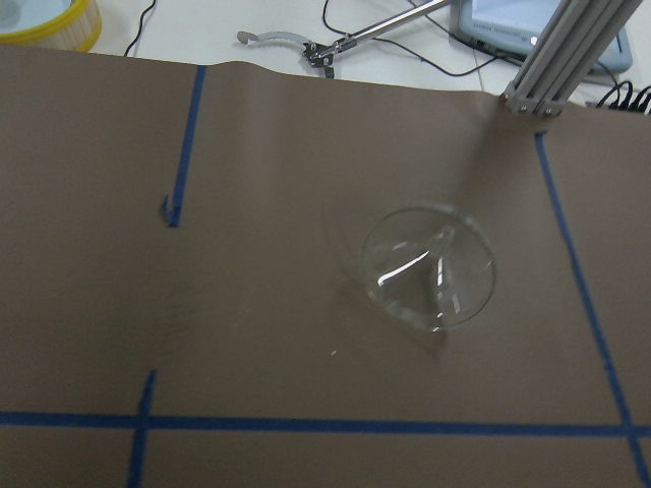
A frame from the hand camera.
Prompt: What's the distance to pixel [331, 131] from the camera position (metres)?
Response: 0.517 metres

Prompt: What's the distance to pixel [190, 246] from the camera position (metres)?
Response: 0.432 metres

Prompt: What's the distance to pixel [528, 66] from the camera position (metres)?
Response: 0.519 metres

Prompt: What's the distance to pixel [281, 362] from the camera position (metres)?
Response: 0.391 metres

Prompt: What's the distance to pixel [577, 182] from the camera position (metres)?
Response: 0.520 metres

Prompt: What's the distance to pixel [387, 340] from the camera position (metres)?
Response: 0.411 metres

